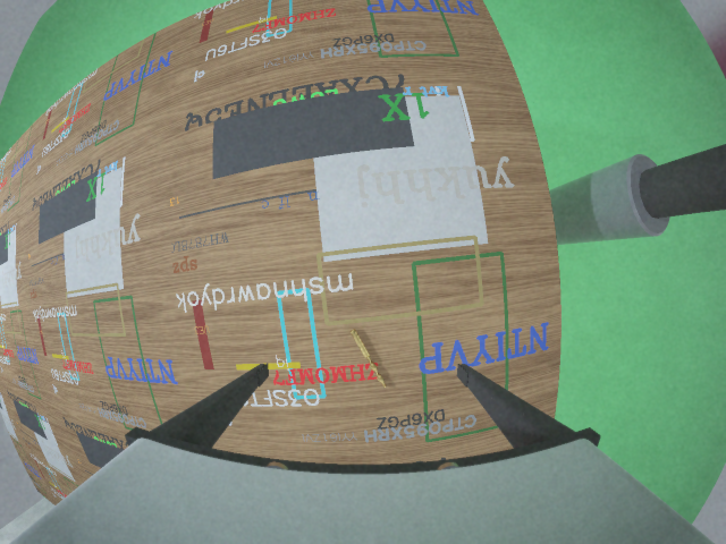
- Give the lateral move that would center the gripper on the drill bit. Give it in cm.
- 0.3 centimetres to the right
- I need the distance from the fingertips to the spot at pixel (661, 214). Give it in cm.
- approx. 31.6 centimetres
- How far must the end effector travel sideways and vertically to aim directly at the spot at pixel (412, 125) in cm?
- 4.1 centimetres to the right / 16.6 centimetres up
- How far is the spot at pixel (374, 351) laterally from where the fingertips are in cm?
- 0.9 centimetres to the right
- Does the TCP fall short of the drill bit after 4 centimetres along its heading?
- yes
